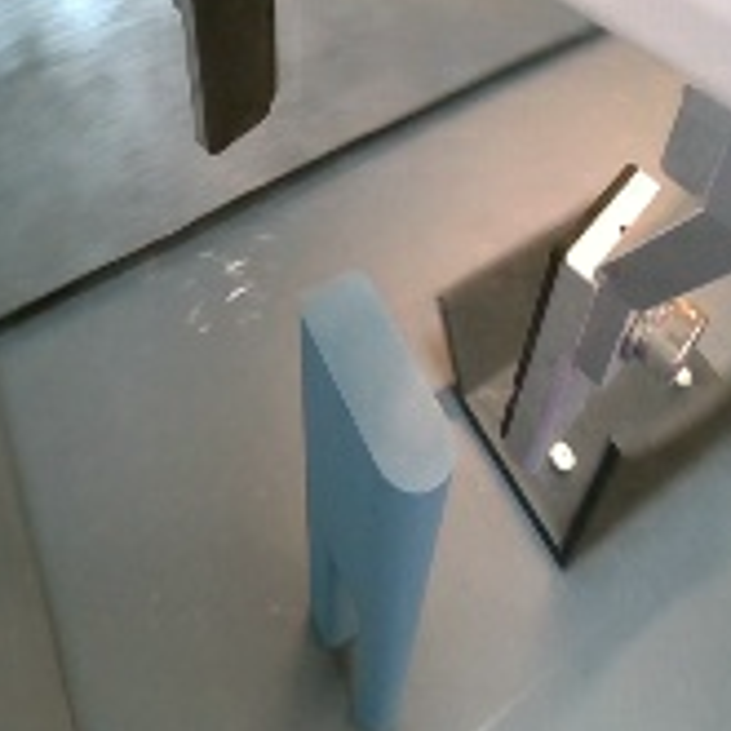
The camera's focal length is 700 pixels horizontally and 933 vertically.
Q: So which is further, the spot at column 206, row 498 or the spot at column 285, row 95? Answer in JSON.
A: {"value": "spot at column 285, row 95"}
Q: Tell me: the spot at column 445, row 649 or the spot at column 418, row 560, which is nearer the camera? Answer in JSON.
A: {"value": "spot at column 418, row 560"}
Q: Looking at this photo, is the spot at column 245, row 378 farther from the camera than the spot at column 157, row 675? Answer in JSON.
A: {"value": true}
Q: How distant is the spot at column 445, row 649 from the spot at column 157, row 675 in cm? Answer in JSON.
A: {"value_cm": 12.2}
Q: Find the depth of the spot at column 547, row 405. Give it in cm. Answer in JSON.
A: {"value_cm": 12.4}
